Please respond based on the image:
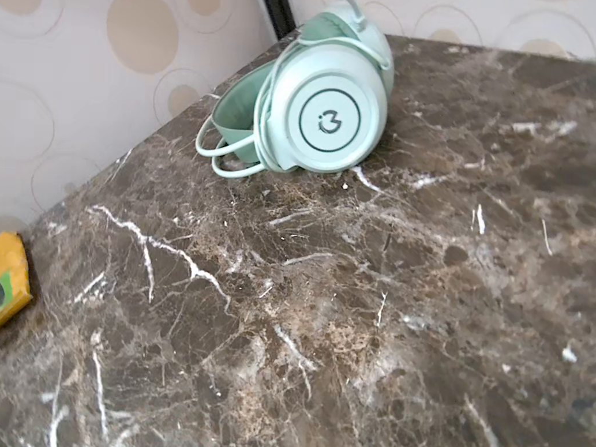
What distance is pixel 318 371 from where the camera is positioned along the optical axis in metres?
0.243

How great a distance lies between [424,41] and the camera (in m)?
0.478

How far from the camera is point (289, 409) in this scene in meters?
0.233

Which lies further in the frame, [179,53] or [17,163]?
[179,53]

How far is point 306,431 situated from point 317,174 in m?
0.227

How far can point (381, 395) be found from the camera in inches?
8.67

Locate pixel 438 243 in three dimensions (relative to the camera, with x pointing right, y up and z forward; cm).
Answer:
(10.0, -1.5, 27.8)

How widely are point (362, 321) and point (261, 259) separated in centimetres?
10.9

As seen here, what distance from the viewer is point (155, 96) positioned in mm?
644

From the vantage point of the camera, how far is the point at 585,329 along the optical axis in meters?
0.208

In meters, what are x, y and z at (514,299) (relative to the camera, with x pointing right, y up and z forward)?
(0.130, -0.044, 0.232)

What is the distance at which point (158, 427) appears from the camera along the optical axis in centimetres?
25.5

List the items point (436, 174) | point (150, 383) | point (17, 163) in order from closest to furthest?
point (150, 383)
point (436, 174)
point (17, 163)

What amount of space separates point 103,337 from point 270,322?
0.163 meters

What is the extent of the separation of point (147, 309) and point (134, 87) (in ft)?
1.343

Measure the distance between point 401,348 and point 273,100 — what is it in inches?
8.50

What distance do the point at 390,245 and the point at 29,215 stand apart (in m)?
0.576

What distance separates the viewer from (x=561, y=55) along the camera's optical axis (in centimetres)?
37.4

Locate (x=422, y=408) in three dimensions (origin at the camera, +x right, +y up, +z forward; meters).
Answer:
(0.069, -0.096, 0.208)

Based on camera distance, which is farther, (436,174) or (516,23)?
(516,23)

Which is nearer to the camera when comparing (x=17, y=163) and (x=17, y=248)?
(x=17, y=248)

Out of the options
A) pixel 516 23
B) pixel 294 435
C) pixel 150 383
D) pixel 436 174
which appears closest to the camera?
pixel 294 435

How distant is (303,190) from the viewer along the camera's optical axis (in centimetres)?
37.3
